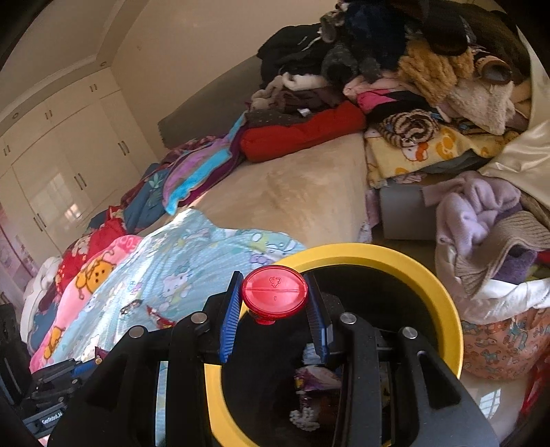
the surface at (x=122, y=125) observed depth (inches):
86.9
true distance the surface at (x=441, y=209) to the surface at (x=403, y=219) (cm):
27.6
